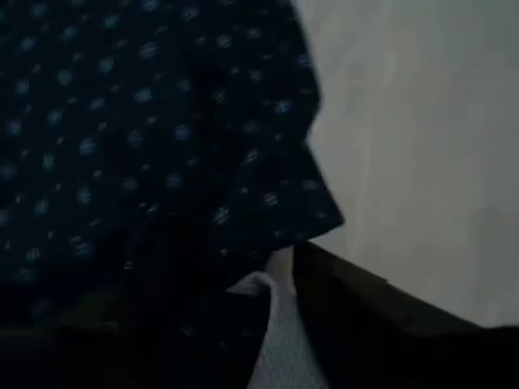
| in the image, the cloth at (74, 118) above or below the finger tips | above |
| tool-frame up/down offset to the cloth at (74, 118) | 0.04 m up |
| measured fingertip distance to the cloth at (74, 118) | 0.08 m |
